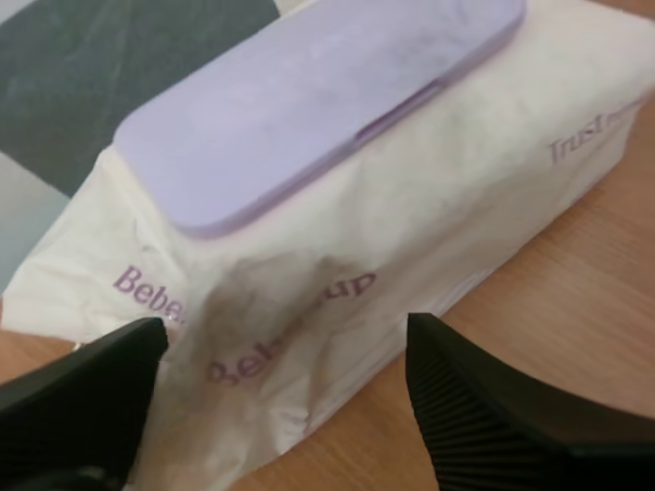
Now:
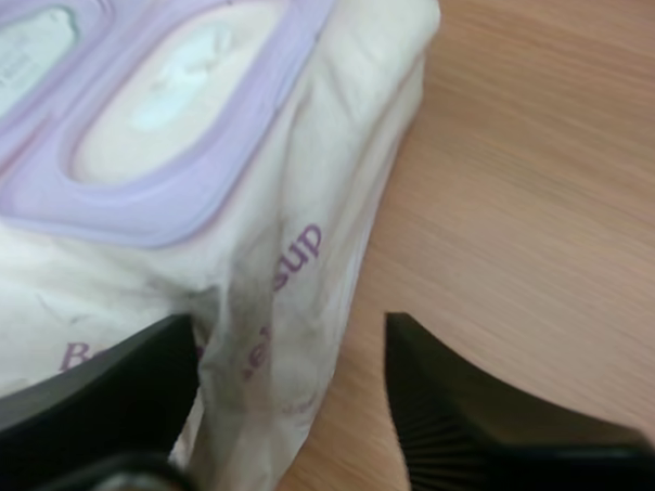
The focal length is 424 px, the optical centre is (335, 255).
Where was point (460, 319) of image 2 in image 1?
[638, 314]
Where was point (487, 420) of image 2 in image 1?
on the gripper
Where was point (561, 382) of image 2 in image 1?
out of view
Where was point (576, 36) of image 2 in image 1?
out of view
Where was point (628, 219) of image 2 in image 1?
out of view
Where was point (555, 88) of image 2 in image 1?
out of view
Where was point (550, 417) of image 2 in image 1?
on the gripper
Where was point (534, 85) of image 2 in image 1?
out of view
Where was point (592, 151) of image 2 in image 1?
out of view
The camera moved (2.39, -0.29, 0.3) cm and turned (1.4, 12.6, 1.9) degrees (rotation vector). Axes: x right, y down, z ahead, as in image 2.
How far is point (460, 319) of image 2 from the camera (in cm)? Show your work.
Same point in image 1: (638, 314)
Lens distortion: small
Corrected for the turn = (638, 314) rotated by (-1.4, -12.6, -1.9) degrees = (517, 310)
Shift in x = 517 − 460 = 57 px
Pixels from centre = 517 − 335 = 182 px
Depth = (focal length × move right − pixels from centre × move ahead) ÷ shift = (424 × 2.39 − 182 × 0.3) ÷ 57 = (1013.36 − 54.6) ÷ 57 = 958.76 ÷ 57 = 16.8 cm
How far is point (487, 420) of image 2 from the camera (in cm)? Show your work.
Same point in image 1: it moves with the camera, so can't triangulate
Depth by eye ≈ 6.7 cm
